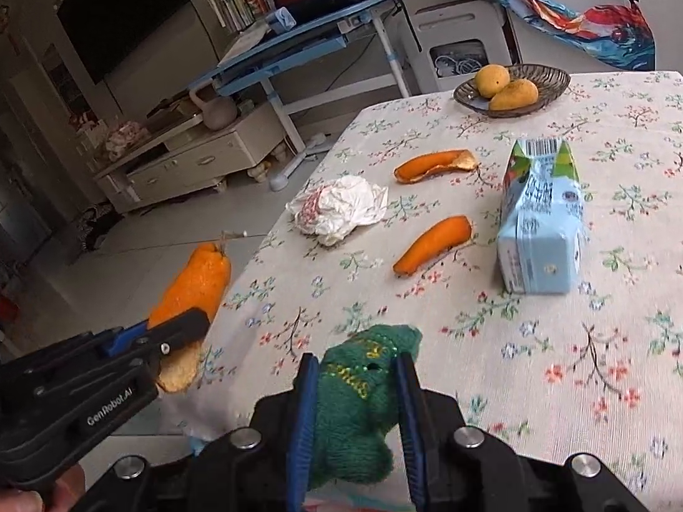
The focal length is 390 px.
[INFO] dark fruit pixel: can't see any dark fruit
[INFO] the crumpled white plastic wrapper size along longest axis: 0.091 meters
[INFO] dark woven fruit dish visible: true
[INFO] worktop pixel: 670,353
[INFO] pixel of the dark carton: can't see any dark carton
